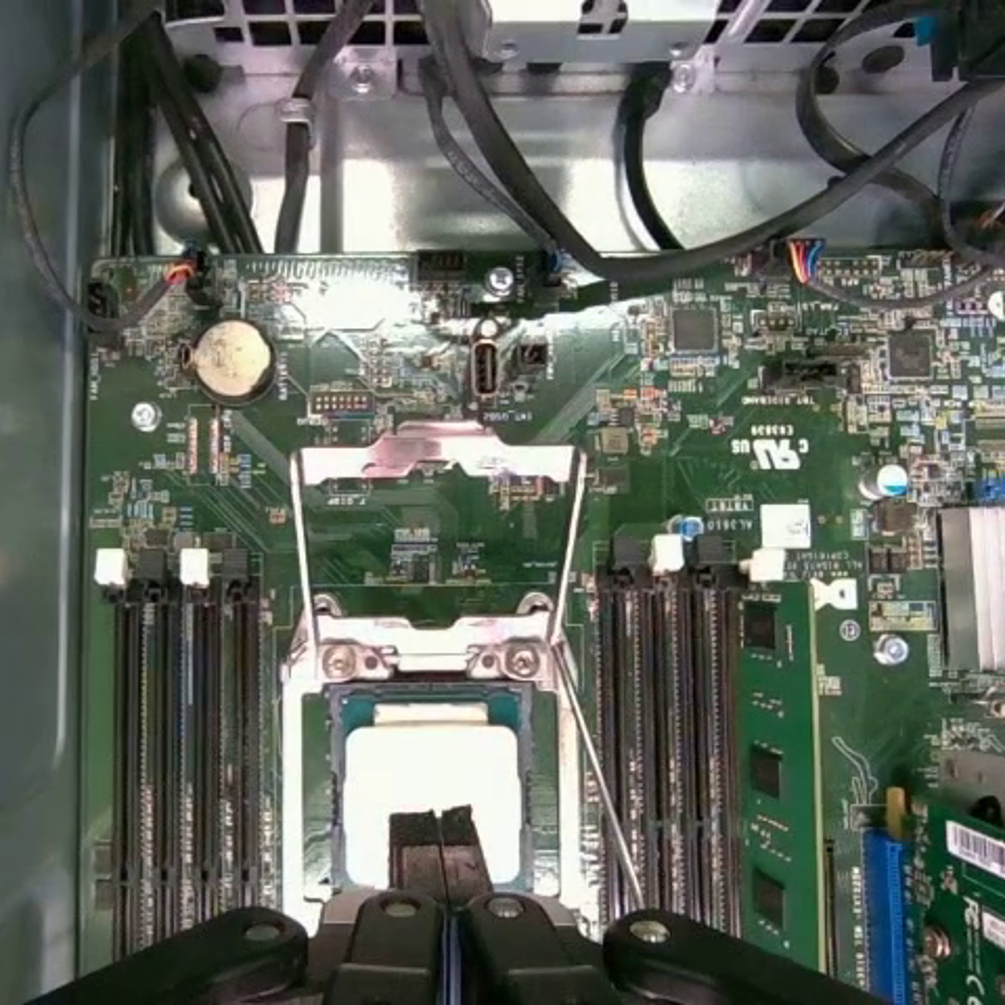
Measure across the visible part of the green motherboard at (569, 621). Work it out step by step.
Physical size ~ 22.4 cm
Edges: (85, 603), (942, 636)
Size in pixels = sqrt((942 - 85)**2 + (636 - 603)**2) = 858 px
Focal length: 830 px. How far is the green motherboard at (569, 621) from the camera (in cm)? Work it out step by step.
Distance = focal length * physical size / size in pixels = 830 * 22.4 / 858 = 21.7 cm
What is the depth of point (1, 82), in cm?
17.9
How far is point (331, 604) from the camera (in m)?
0.22
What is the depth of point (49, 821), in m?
0.20
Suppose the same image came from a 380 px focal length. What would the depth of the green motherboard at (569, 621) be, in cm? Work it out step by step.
Distance = focal length * physical size / size in pixels = 380 * 22.4 / 858 = 9.9 cm
